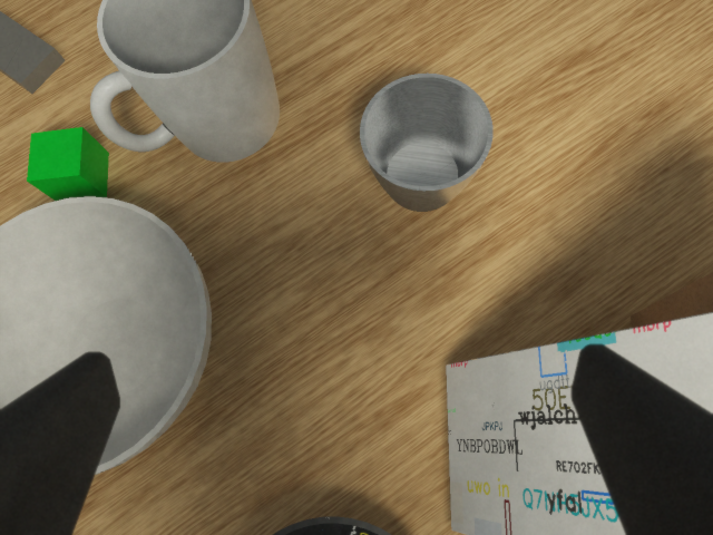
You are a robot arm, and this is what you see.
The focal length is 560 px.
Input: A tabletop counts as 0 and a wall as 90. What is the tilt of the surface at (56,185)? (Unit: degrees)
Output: 90°
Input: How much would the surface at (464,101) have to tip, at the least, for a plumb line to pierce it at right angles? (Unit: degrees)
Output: 82°
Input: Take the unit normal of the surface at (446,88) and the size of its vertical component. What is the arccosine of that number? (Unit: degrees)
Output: 84°
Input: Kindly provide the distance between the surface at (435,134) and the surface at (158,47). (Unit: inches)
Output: 6.8in
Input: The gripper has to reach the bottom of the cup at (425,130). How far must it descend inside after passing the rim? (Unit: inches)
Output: 2.0in
